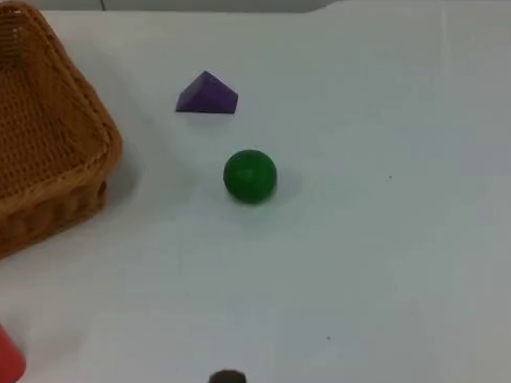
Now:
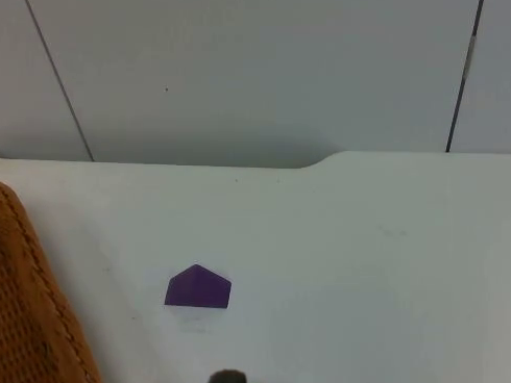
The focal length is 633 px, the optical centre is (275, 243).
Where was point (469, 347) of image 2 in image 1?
[461, 136]
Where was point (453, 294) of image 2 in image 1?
[446, 99]
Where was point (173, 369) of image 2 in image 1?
[184, 155]
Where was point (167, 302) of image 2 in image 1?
[178, 109]
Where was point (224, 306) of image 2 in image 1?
[231, 112]
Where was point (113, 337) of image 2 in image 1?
[127, 133]
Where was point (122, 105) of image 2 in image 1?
out of view
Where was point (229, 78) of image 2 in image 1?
out of view
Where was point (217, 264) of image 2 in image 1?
[225, 82]
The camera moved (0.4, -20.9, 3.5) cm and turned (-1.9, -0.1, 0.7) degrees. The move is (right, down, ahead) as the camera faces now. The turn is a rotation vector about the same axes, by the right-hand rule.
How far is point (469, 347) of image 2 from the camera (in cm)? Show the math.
Same point in image 1: (461, 136)
Lens distortion: small
Corrected for the turn = (461, 136) rotated by (1.9, 0.1, -0.7) degrees = (462, 112)
Disparity in y = 112 - 347 = -235 px
Pixels from centre = 112 - 243 = -131 px
Depth = (focal length × move down - pixels from centre × move ahead) / disparity = (633 × (-20.9) - (-131) × 3.5) / (-235) = (-13229.7 - (-458.5)) / (-235) = -12771.2 / (-235) = 54.3 cm
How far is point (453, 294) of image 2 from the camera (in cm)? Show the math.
Same point in image 1: (446, 99)
Lens distortion: small
Corrected for the turn = (446, 99) rotated by (1.9, 0.1, -0.7) degrees = (447, 75)
Disparity in y = 75 - 294 = -219 px
Pixels from centre = 75 - 243 = -168 px
Depth = (focal length × move down - pixels from centre × move ahead) / disparity = (633 × (-20.9) - (-168) × 3.5) / (-219) = (-13229.7 - (-588)) / (-219) = -12641.7 / (-219) = 57.7 cm
